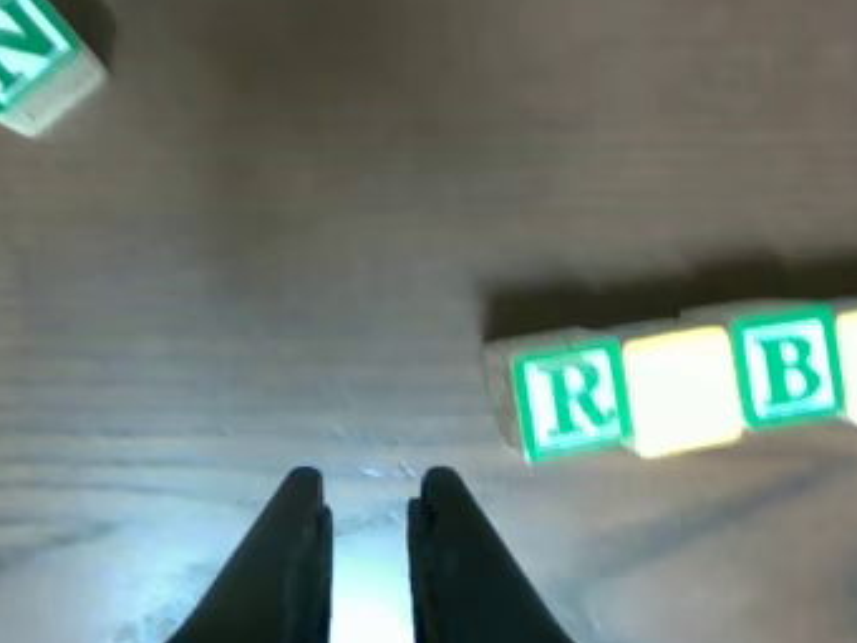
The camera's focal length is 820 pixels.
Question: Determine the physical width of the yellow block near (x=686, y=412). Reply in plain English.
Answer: Something like 3 centimeters.

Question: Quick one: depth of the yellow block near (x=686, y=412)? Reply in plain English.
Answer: Estimated at 22 centimeters.

